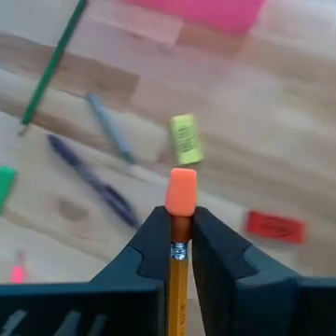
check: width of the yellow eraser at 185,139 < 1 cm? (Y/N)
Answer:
N.
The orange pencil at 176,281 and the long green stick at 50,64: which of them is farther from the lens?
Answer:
The long green stick.
